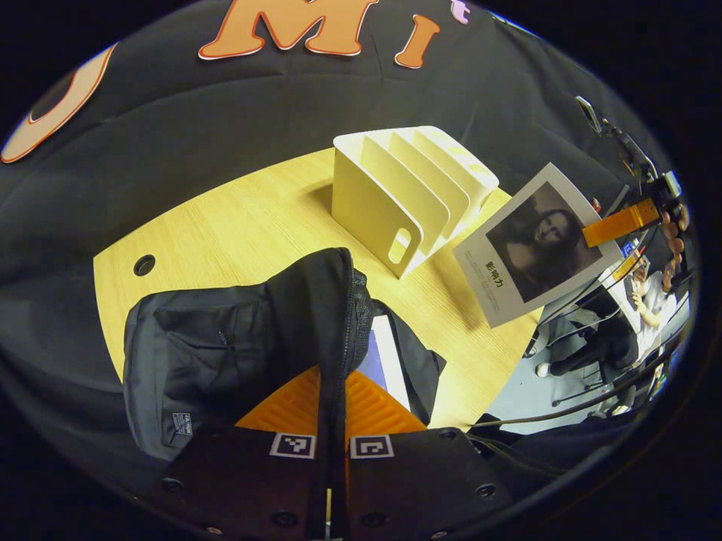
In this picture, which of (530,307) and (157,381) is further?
(530,307)

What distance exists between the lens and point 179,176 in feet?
1.287

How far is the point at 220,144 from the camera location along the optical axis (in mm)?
407

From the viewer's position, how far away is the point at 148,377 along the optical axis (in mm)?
205

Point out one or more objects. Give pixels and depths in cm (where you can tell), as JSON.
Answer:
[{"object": "seated person", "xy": [650, 293]}, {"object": "portrait-cover book", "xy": [532, 244], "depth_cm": 29.2}, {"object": "wooden table", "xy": [241, 225], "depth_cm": 46.7}, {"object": "black schoolbag", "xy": [210, 353], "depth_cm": 27.4}, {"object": "blue-and-white book", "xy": [381, 353]}, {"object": "white bookshelf", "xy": [407, 191], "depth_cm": 40.3}]

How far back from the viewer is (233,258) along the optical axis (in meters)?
0.418

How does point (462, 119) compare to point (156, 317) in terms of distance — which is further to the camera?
point (462, 119)

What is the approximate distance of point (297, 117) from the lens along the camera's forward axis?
0.483 m

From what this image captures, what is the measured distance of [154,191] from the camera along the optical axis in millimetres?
368

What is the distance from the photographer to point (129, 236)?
387 mm

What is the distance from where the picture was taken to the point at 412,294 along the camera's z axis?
1.462 ft

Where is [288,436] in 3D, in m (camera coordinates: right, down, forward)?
(-0.023, 0.065, 0.062)

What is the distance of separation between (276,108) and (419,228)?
0.458m

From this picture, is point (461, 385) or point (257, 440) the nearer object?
point (257, 440)

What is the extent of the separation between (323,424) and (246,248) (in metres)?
0.433

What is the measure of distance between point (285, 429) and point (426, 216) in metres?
0.416

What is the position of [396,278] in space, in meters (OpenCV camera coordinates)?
(0.069, 0.016, 0.460)

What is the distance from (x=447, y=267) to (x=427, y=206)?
0.560ft
